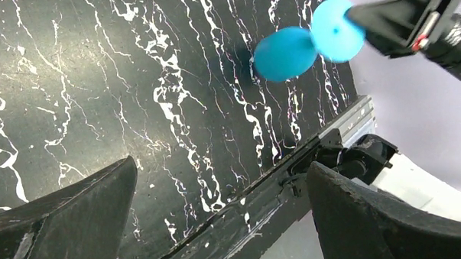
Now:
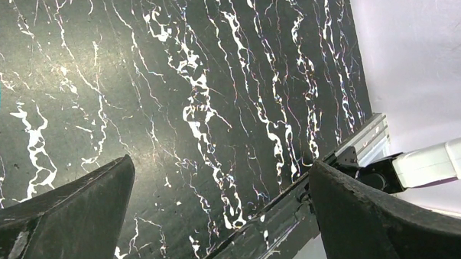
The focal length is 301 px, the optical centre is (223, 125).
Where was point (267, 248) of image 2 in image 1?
[248, 231]
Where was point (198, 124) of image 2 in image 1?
[170, 105]
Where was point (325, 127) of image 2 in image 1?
[307, 109]
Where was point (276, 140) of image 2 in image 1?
[255, 122]
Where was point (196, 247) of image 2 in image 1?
[172, 230]
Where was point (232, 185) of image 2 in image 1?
[208, 167]
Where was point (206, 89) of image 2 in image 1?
[178, 70]
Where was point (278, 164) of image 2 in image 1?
[258, 146]
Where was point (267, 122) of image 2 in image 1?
[244, 104]
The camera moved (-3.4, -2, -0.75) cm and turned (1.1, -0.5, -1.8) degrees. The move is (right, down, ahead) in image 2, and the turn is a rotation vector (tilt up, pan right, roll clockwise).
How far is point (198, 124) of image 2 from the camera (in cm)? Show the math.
In image 1: (170, 105)
Lens distortion: small
Without the rotation = (170, 105) rotated by (-1.1, 0.5, 1.8) degrees = (173, 109)
Disparity in x = 173 - 198 = -25 px
Pixels from centre = 173 - 223 = -50 px
Depth = (focal length * move right - pixels from centre * move ahead) / disparity = (301 * (-3.4) - (-50) * (-0.75)) / (-25) = (-1023.4 - 37.5) / (-25) = -1060.9 / (-25) = 42.4 cm
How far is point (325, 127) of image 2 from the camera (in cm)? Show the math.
In image 1: (307, 109)
Lens distortion: small
Without the rotation = (307, 109) rotated by (-1.1, 0.5, 1.8) degrees = (310, 117)
Disparity in x = 310 - 325 = -15 px
Pixels from centre = 310 - 223 = 87 px
Depth = (focal length * move right - pixels from centre * move ahead) / disparity = (301 * (-3.4) - 87 * (-0.75)) / (-15) = (-1023.4 - (-65.25)) / (-15) = -958.15 / (-15) = 63.9 cm
